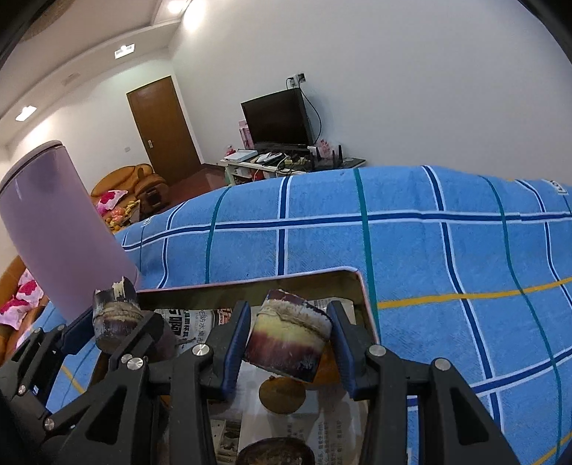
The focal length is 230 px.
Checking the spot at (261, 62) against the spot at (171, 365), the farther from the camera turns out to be the spot at (261, 62).
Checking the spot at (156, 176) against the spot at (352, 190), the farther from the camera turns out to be the spot at (156, 176).
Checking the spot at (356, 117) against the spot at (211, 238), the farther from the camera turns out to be the spot at (356, 117).
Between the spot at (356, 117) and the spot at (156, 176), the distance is 2.80 m.
